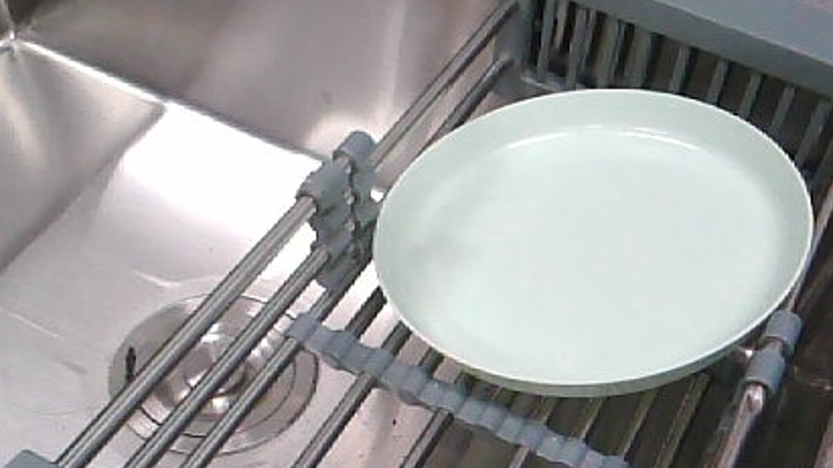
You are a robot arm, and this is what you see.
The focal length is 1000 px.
Let's figure out how wide the plate is. [cm] Roughly is fine. Answer: 17 centimetres
the depth at the drying rack, in cm? Roughly is fine. Answer: 48 centimetres
Any idea how far the drying rack at <598, 13> is from the plate at <584, 242>, in cm? Roughly is fine. Answer: 12 centimetres
